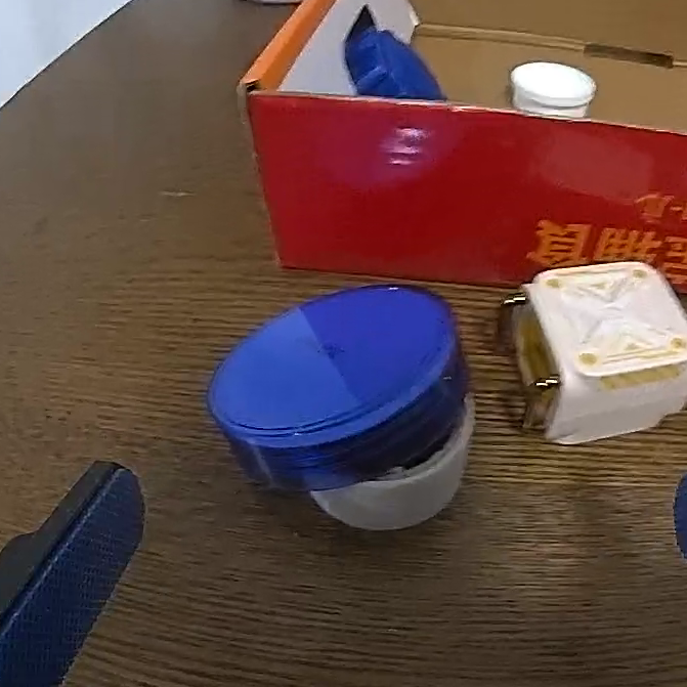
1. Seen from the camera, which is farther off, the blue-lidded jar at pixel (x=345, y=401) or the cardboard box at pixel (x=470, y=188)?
The cardboard box.
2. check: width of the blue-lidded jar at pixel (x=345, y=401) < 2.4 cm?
No.
